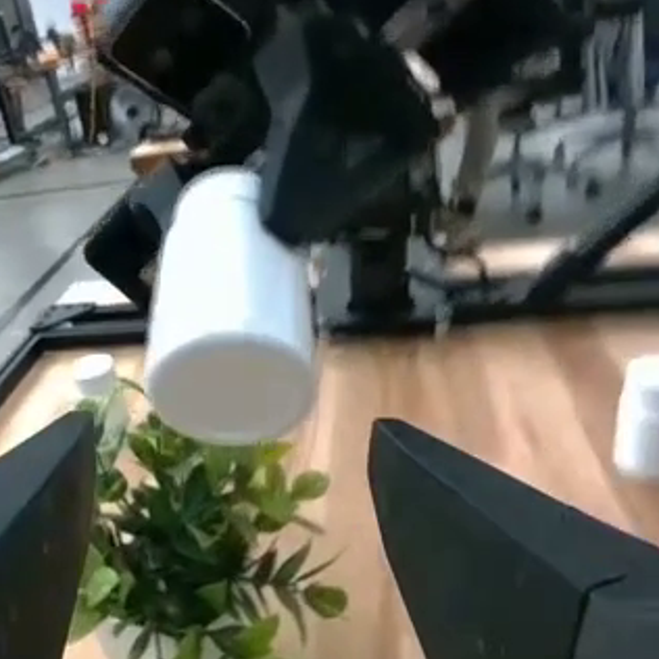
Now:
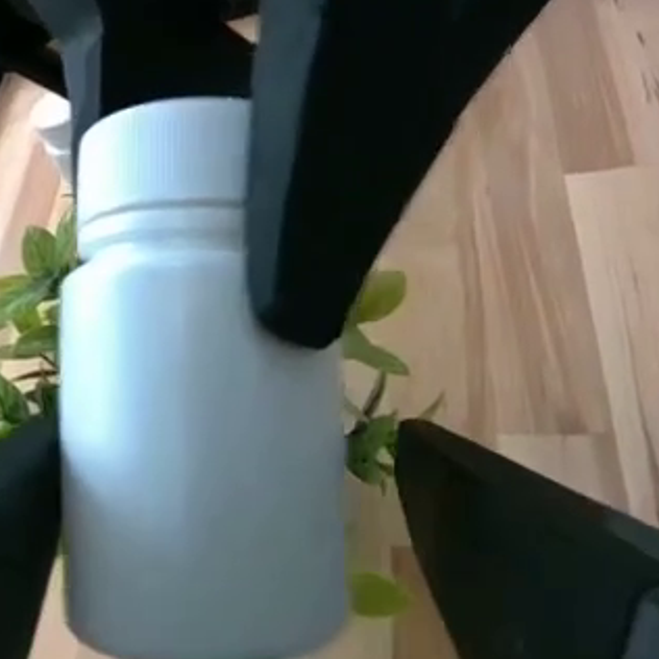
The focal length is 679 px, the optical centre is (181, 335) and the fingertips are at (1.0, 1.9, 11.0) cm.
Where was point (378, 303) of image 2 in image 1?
[308, 488]
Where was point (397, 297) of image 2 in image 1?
[321, 485]
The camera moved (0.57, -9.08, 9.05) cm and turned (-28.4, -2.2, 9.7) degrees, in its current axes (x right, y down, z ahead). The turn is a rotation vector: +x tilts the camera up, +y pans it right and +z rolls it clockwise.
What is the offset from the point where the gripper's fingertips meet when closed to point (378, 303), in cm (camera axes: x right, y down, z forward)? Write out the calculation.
In image 1: (308, 488)
Lens distortion: small
Without the rotation = (308, 488) rotated by (28.4, 2.2, -9.7) degrees = (334, 118)
Parallax in y = 118 − 303 = -185 px
Pixels from centre = 118 − 335 = -217 px
Depth = (focal length × move down − pixels from centre × move ahead) ÷ parallax = (679 × (-9.08) − (-217) × 9.05) ÷ (-185) = (-6165.32 − (-1963.85)) ÷ (-185) = -4201.47 ÷ (-185) = 22.7 cm
Right of the camera = (x − centre x) × depth ÷ focal length = (378 − 181) × 22.7 ÷ 679 = 6.6 cm
Down from the camera = (y − centre y) × depth ÷ focal length = (303 − 335) × 22.7 ÷ 679 = -1.1 cm
Offset = (right, down, depth) − fingertips = (6.6, -1.1, 22.7) − (1.0, 1.9, 11.0) = (5.6, -3.0, 11.7) cm
Between the fingers? no
